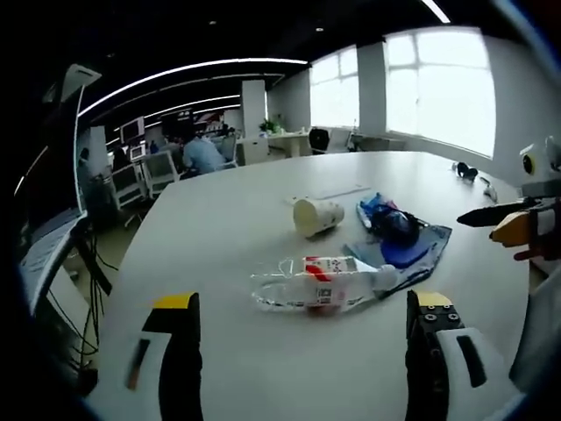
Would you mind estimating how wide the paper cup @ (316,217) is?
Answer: 55 mm.
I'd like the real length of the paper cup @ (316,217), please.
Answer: 94 mm.
